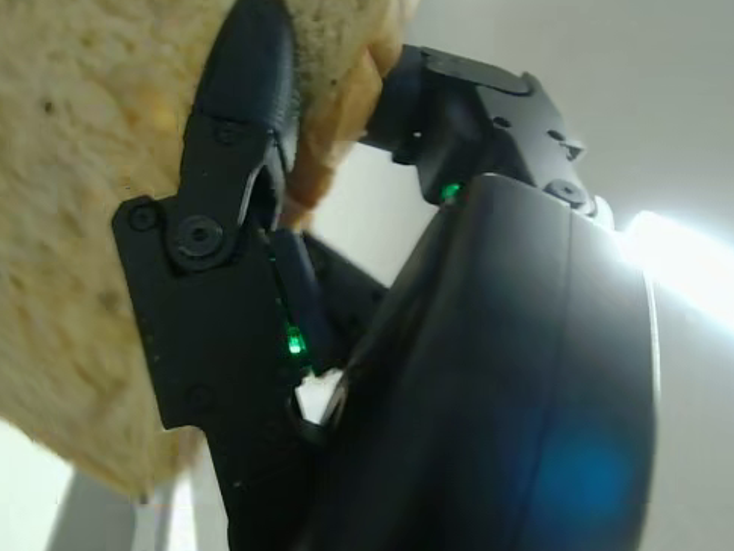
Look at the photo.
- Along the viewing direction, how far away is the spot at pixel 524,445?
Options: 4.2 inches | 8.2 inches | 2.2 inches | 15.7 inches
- 2.2 inches
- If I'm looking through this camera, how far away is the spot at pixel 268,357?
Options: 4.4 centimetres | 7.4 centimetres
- 7.4 centimetres
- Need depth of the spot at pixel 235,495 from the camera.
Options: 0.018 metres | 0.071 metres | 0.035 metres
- 0.071 metres
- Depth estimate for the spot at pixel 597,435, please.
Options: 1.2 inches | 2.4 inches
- 2.4 inches
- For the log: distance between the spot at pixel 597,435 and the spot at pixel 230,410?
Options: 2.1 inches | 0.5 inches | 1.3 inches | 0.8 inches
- 2.1 inches
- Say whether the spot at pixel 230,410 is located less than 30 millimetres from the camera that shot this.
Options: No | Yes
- No
